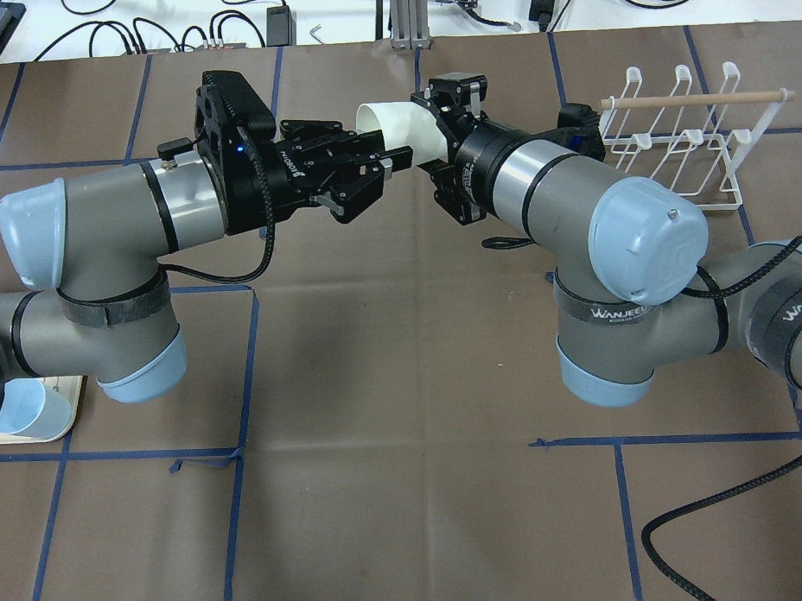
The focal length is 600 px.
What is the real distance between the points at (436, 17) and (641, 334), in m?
0.963
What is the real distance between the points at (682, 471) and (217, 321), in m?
0.656
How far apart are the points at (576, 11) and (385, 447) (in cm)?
93.7
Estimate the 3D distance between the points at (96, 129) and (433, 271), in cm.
64.2
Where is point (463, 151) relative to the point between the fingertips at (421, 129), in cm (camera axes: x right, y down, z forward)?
3.4, 5.1, -12.3
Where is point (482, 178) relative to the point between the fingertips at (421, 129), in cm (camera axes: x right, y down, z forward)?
4.7, 7.8, -14.6
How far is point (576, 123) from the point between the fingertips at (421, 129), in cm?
18.0
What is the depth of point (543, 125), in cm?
98.6
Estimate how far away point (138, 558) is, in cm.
74.9
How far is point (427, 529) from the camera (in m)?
0.743
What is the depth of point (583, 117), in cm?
52.8
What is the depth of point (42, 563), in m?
0.752
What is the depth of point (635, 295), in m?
0.396
